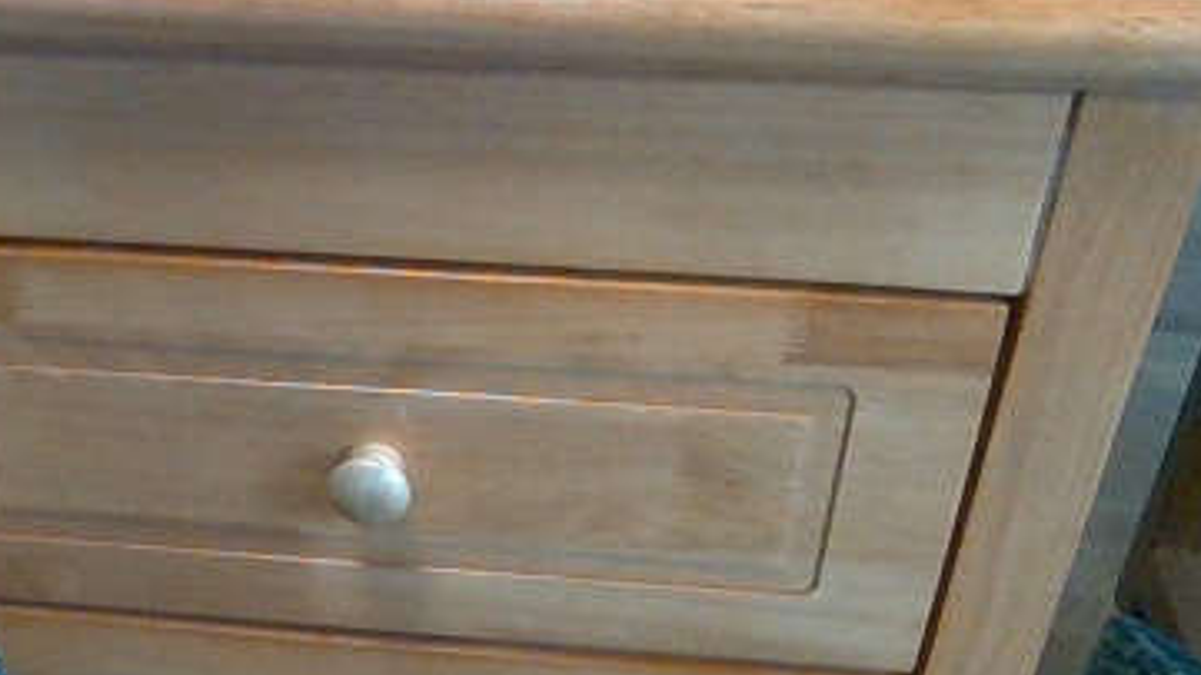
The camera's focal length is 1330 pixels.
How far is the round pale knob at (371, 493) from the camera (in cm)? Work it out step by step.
True size ≈ 2.7 cm
Edge pixels: (356, 447), (382, 526)
Size in the image = √((382 - 356)² + (526 - 447)²) = 83 px
Depth = focal length · true size / size in the image = 1330 · 2.7 / 83 = 43.3 cm
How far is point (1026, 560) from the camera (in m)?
0.42
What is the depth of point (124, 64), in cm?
35.8
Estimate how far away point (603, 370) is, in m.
0.40
